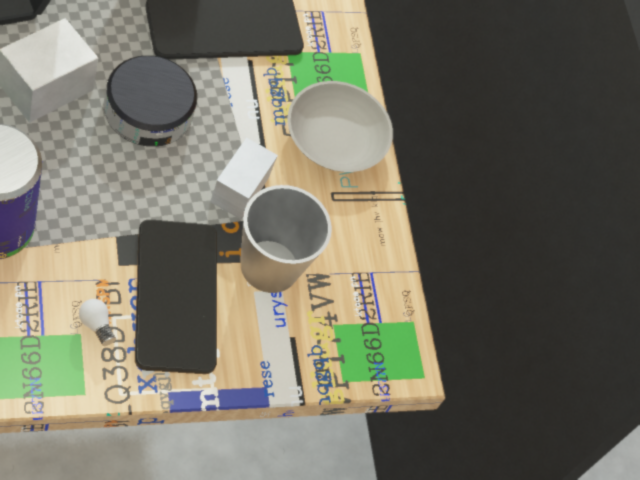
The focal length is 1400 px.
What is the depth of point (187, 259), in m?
1.255
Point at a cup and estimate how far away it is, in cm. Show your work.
Position in the image: (282, 236)
Edges: (243, 273), (312, 196)
Apparent span = sqrt((312 - 243)^2 + (273 - 196)^2) = 103 px
Real span: about 9.4 cm
Depth = focal length * real span / apparent span = 1400 * 9.4 / 103 = 127.8 cm
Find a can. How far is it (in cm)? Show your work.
Position in the image: (150, 100)
Edges: (105, 92), (194, 109)
Apparent span = sqrt((194 - 105)^2 + (109 - 92)^2) = 91 px
Real span: about 8.3 cm
Depth = focal length * real span / apparent span = 1400 * 8.3 / 91 = 127.7 cm
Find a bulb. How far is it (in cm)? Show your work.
Position in the image: (97, 320)
Edges: (84, 302), (115, 338)
Apparent span = sqrt((115 - 84)^2 + (338 - 302)^2) = 48 px
Real span: about 4.1 cm
Depth = focal length * real span / apparent span = 1400 * 4.1 / 48 = 119.6 cm
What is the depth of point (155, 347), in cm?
120.6
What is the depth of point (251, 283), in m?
1.263
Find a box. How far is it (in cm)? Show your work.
Position in the image: (47, 70)
Edges: (30, 35), (65, 104)
Apparent span = sqrt((65 - 30)^2 + (104 - 35)^2) = 77 px
Real span: about 7.2 cm
Depth = focal length * real span / apparent span = 1400 * 7.2 / 77 = 130.9 cm
